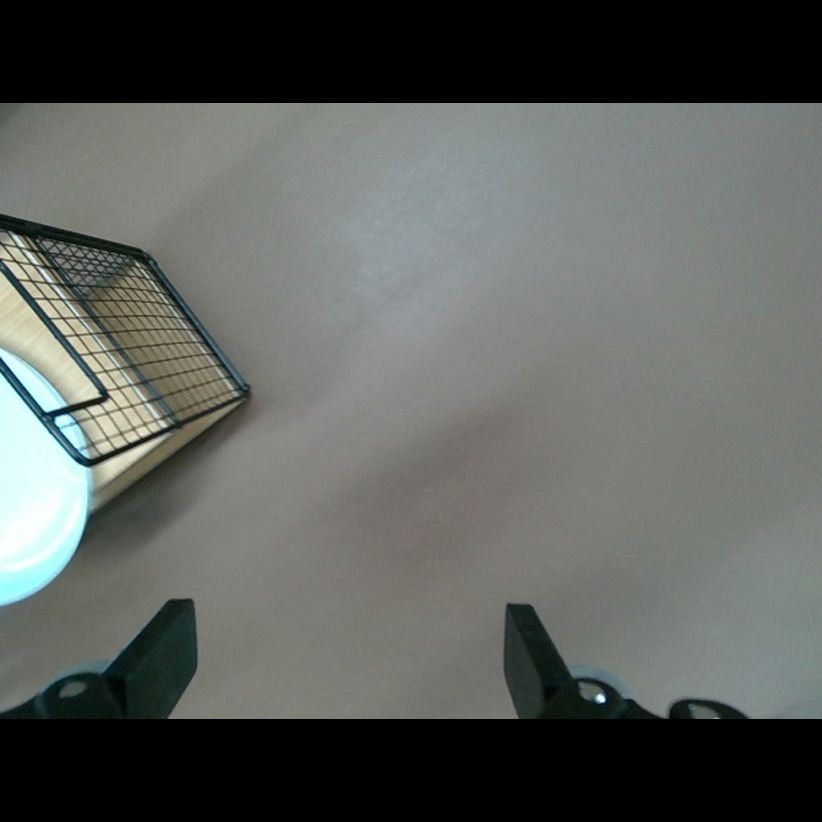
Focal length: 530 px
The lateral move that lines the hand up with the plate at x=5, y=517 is 0.24 m left.
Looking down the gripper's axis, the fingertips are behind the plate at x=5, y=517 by 0.18 m.
